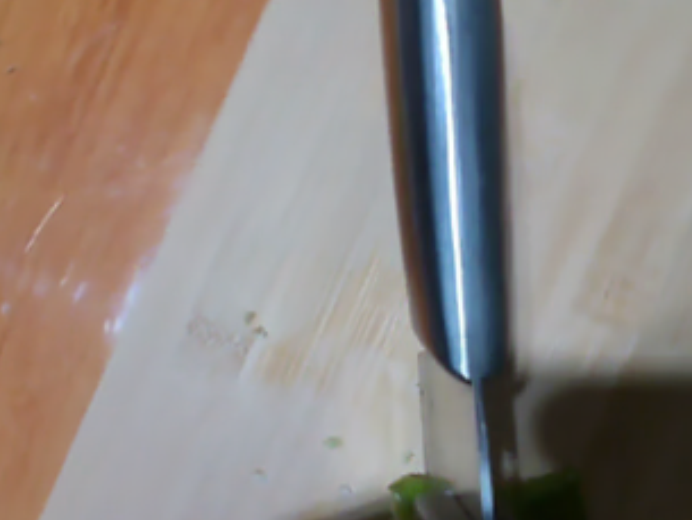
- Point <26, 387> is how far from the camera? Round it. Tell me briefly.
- 30 cm from the camera.
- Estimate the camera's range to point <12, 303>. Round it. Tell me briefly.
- 30 cm, roughly.
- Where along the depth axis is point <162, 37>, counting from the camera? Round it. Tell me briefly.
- Depth: 31 cm.
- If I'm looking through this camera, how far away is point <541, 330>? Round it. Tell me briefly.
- Estimated at 28 cm.
